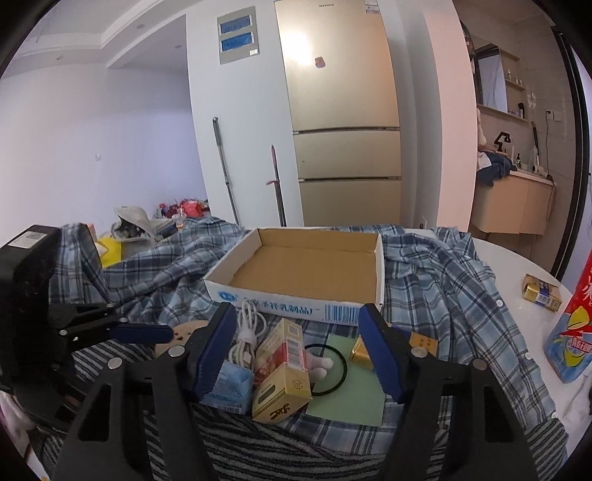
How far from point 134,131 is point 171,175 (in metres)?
0.92

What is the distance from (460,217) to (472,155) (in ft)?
1.22

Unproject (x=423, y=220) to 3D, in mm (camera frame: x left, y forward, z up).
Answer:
(-871, 1358, 178)

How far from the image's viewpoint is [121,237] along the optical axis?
1.524 ft

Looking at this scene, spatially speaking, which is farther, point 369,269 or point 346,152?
point 346,152

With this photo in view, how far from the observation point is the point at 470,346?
174 mm

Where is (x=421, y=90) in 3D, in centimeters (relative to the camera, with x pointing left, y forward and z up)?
(-79.0, 100.3, 97.7)

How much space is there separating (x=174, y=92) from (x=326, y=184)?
125.27 inches

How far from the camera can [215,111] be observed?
148.3 cm

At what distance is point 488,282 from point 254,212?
1750 millimetres

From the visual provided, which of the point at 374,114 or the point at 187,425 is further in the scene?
the point at 374,114

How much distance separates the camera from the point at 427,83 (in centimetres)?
89.5

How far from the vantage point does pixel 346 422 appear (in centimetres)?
15.3

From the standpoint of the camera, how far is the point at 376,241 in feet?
1.28

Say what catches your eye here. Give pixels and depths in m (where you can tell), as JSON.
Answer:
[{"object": "white coiled cable", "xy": [248, 332]}, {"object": "black ring", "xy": [329, 369]}, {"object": "snack bag", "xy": [569, 332]}, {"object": "green card", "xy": [351, 400], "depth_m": 0.170}, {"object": "blue plaid shirt", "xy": [443, 288], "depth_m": 0.280}, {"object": "yellow-red carton", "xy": [283, 374], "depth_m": 0.152}]

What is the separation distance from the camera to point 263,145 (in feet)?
5.12

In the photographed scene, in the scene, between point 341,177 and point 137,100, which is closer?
point 341,177

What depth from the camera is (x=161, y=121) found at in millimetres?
2454
